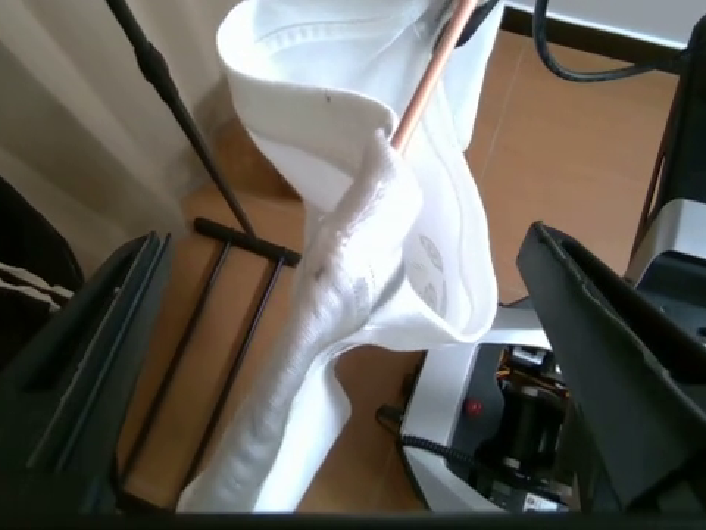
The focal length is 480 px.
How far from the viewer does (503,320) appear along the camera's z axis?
1011 mm

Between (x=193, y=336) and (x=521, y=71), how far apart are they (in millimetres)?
1193

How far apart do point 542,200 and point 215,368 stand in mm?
975

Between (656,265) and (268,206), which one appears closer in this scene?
(656,265)

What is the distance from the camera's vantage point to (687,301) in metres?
0.438

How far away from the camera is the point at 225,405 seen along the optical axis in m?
1.227

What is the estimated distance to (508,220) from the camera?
1.295m

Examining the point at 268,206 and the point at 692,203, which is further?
the point at 268,206

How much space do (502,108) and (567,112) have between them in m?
0.169

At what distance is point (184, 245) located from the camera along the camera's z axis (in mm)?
1357

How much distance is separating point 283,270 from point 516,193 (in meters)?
0.659

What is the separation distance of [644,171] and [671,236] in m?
1.050

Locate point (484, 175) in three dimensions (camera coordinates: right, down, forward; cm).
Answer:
(35.1, -24.1, 133.2)

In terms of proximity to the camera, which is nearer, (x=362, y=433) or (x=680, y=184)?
(x=680, y=184)

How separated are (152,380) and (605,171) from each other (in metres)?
1.328

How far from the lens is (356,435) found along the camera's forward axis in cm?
120.4

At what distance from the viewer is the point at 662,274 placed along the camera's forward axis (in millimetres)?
424

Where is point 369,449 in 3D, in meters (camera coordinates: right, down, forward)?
(0.039, 0.458, 1.190)

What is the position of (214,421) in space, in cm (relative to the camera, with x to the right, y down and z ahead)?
(-36.4, 41.0, 121.8)

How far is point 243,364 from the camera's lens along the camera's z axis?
1.256 m

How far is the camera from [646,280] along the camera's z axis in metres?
0.433
